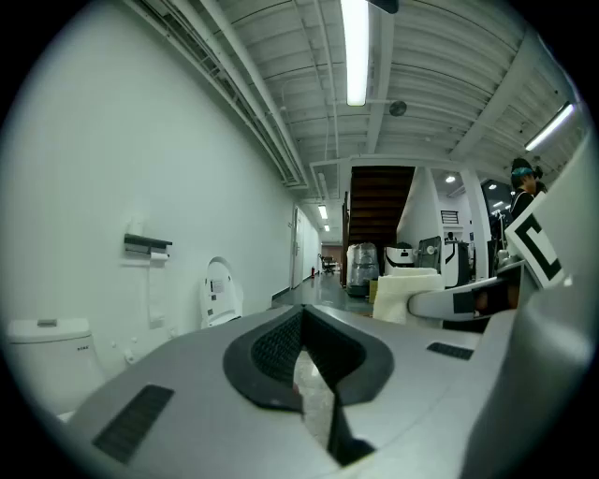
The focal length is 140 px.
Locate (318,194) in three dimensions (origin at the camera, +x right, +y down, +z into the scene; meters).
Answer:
(0.435, -1.067, 3.290)

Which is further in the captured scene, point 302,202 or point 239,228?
point 302,202

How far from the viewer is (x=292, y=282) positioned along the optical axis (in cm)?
314.8

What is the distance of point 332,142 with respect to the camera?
78.73 inches

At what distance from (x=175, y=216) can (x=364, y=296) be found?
2.998 m

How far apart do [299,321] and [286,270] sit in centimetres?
285.6

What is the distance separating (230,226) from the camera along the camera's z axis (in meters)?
1.359

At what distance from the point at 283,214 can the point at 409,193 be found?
2893 millimetres

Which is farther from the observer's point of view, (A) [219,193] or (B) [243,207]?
(B) [243,207]

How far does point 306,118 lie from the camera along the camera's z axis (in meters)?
1.599

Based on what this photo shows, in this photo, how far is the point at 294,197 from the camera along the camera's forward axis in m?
3.454

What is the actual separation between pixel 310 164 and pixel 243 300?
2.249 m

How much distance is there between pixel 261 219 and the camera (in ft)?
6.430

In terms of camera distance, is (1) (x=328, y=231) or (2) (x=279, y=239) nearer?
(2) (x=279, y=239)

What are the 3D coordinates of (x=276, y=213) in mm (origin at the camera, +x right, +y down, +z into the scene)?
(-424, -437, 2453)

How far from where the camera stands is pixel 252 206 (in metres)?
1.737

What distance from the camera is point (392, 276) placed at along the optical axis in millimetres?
154

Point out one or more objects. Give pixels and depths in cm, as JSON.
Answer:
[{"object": "toilet", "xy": [220, 293], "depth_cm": 97.2}]
